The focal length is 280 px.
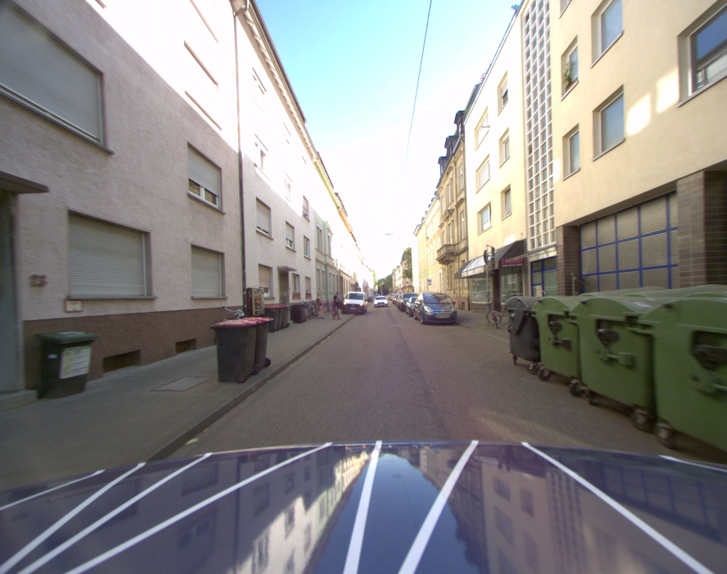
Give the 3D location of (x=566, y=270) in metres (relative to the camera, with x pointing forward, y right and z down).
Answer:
(9.47, 7.08, -0.57)

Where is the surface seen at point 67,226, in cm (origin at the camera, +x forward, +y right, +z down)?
(514, -496, -101)

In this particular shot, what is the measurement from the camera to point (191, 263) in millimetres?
8207

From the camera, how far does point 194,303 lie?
25.8 feet

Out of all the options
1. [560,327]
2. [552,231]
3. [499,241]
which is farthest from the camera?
[499,241]

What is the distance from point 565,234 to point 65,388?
42.5ft

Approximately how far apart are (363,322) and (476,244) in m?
9.20

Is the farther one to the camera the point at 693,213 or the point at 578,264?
the point at 578,264

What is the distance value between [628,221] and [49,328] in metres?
14.7

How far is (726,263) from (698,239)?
649mm

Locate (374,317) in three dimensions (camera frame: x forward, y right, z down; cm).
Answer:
(2131, 87, 231)

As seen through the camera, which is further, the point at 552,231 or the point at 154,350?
the point at 552,231

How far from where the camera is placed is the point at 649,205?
6941 millimetres

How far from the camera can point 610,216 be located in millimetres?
9144

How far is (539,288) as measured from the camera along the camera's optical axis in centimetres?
1154

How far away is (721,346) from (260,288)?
12699 millimetres

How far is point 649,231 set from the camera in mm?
6979

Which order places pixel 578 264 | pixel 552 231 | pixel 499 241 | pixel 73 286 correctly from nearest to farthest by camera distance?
pixel 73 286
pixel 578 264
pixel 552 231
pixel 499 241

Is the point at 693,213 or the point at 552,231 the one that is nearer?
the point at 693,213

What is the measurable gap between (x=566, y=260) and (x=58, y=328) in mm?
12892

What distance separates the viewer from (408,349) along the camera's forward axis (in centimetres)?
818

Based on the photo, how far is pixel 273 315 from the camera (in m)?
11.7

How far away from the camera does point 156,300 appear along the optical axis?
668 cm
